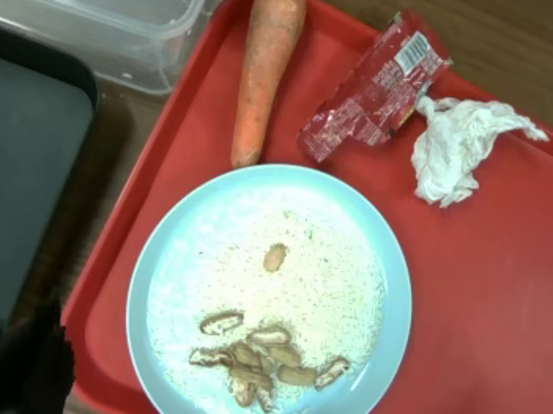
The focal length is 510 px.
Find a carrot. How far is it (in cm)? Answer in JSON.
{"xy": [276, 13], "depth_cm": 33.0}
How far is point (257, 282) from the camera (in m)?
0.34
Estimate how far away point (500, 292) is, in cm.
39.1
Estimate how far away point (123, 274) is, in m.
0.32
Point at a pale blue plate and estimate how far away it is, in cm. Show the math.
Location: (336, 408)
Opposite edges: (128, 305), (410, 305)
Size in the image = 410 - 128 = 282 px
Physical size ~ 18.6 cm
Depth = focal length * physical size / size in the image = 510 * 18.6 / 282 = 33.6 cm
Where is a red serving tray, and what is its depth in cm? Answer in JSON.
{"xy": [542, 251], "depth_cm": 40.5}
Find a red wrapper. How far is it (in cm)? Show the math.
Location: (367, 107)
Opposite edges: (322, 161), (432, 31)
Size in the image = sqrt((432 - 322)**2 + (161 - 31)**2) = 170 px
Physical size ~ 12.6 cm
Depth = focal length * physical size / size in the image = 510 * 12.6 / 170 = 37.8 cm
